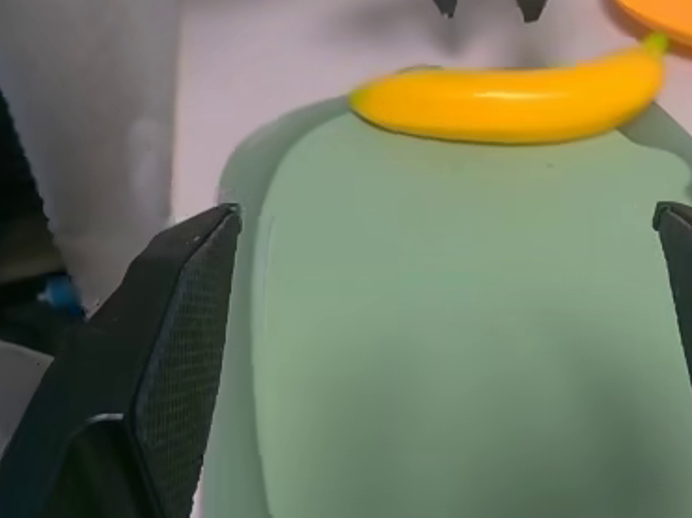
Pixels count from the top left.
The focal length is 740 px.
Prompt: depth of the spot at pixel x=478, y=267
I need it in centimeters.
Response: 29.6 centimeters

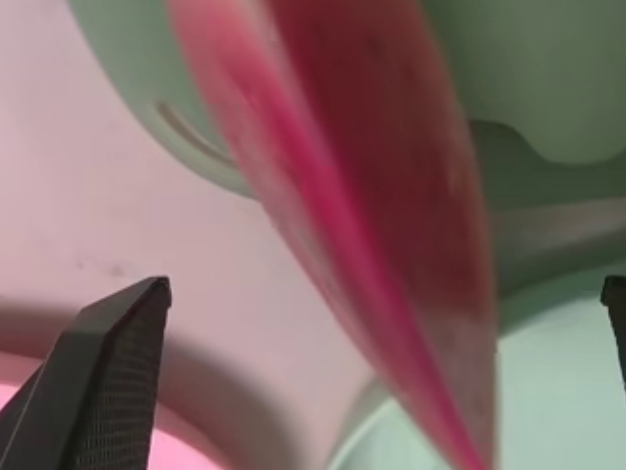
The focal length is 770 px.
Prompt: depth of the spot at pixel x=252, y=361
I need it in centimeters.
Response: 21.9 centimeters

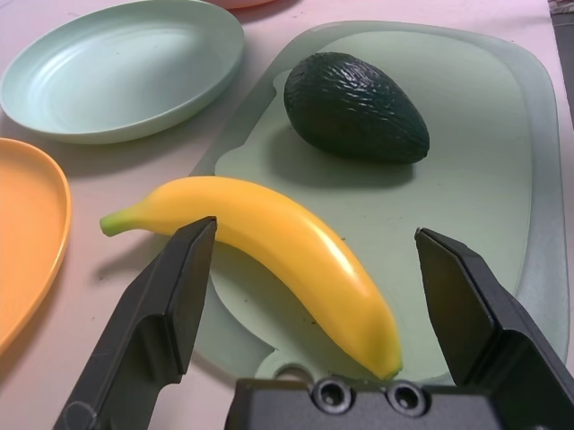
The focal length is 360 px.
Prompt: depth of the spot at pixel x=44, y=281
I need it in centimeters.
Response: 17.9 centimeters

